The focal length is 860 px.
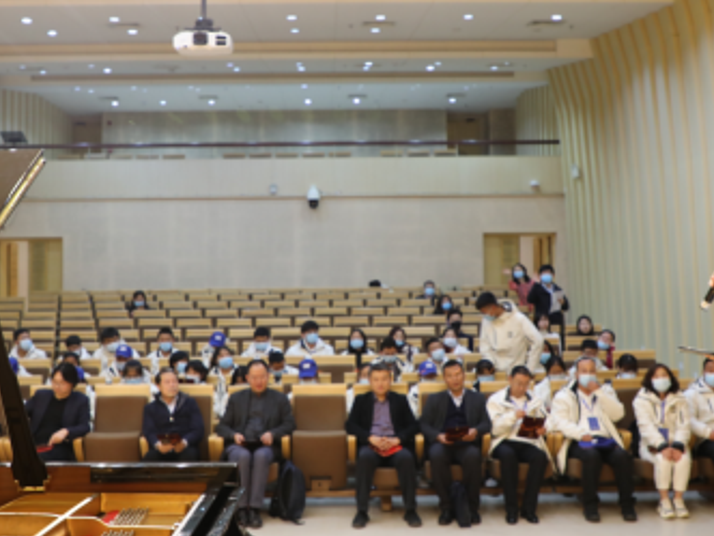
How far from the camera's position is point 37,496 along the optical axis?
3.09 m

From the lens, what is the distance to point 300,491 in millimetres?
6289

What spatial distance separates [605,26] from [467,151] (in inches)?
210

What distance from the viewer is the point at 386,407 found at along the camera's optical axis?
266 inches

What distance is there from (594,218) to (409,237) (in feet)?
13.0

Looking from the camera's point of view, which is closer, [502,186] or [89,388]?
[89,388]

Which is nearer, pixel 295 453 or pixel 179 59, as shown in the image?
pixel 295 453

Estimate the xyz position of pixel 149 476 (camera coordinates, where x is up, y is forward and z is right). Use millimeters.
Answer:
(-736, 3076, -734)

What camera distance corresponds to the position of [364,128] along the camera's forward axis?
2133 cm

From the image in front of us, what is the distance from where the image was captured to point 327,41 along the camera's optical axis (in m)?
12.9

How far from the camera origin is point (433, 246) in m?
16.7

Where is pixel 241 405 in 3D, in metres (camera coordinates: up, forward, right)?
(-1.05, 6.64, -0.88)

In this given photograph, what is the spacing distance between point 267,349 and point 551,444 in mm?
4586

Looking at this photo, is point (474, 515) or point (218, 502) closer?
point (218, 502)

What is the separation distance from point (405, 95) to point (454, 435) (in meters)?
13.8

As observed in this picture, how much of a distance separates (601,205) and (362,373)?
684 cm

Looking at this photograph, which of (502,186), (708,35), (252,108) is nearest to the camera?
(708,35)

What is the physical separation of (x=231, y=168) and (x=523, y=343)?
910 cm

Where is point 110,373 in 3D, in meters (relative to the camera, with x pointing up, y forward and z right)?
(-1.19, 9.83, -2.80)

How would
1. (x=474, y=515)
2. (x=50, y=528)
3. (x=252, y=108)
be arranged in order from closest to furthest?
(x=50, y=528), (x=474, y=515), (x=252, y=108)

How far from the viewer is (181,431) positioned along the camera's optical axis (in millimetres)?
6514

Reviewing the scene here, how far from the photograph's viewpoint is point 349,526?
20.1 feet

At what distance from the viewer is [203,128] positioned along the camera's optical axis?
21230 mm
